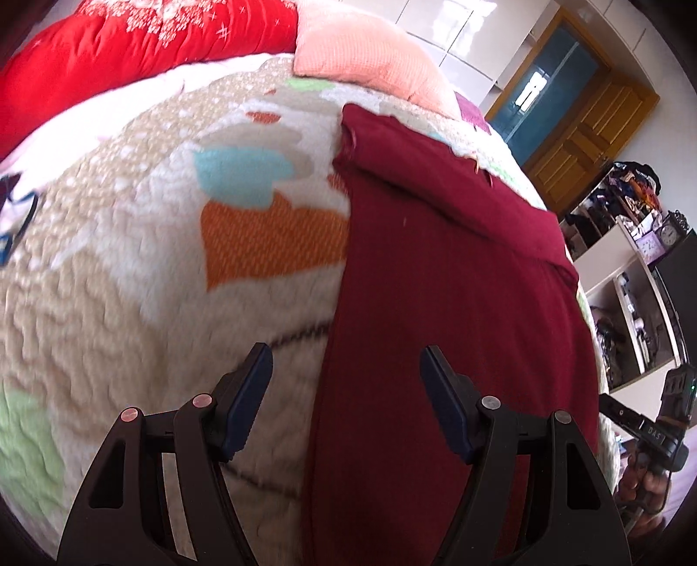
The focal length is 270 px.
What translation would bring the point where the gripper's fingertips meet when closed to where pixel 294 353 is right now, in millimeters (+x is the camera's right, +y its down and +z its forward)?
(-26, 1, 5)

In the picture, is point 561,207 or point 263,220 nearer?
point 263,220

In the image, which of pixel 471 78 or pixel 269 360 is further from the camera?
pixel 471 78

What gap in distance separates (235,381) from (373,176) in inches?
8.14

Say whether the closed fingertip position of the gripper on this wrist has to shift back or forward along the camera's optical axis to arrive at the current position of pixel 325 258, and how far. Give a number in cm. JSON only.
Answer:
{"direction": "forward", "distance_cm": 4.3}

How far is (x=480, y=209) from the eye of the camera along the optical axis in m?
0.261

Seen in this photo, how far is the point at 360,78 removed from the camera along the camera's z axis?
41.2 centimetres

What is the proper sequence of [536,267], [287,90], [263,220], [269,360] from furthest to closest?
[287,90] → [536,267] → [263,220] → [269,360]

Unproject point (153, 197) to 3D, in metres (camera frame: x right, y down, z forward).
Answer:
(-0.140, -0.064, 0.153)

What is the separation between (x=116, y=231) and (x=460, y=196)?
30.4 centimetres

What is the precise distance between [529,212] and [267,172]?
360 millimetres

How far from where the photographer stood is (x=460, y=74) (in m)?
1.382

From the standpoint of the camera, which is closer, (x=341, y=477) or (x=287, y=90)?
(x=341, y=477)

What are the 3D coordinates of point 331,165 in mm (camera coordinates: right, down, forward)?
(-13, -118, 245)

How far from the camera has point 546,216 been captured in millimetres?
338

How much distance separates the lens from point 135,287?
4.58 inches

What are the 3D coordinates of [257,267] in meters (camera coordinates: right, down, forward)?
(-0.052, -0.010, 0.153)

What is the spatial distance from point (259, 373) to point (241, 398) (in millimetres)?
20

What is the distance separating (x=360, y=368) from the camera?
0.456 feet

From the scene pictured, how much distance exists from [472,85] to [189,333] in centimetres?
227.3

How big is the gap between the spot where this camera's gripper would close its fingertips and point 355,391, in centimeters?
2.1

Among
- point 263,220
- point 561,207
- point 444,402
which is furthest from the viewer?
point 561,207

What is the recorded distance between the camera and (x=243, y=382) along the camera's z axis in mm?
85

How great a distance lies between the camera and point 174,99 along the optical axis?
8.67 inches

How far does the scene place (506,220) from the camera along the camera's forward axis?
27.4cm

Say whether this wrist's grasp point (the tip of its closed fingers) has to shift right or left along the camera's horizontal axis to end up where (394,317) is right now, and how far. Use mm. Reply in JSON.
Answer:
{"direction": "right", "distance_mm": 31}

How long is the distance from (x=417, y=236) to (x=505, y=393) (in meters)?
0.141
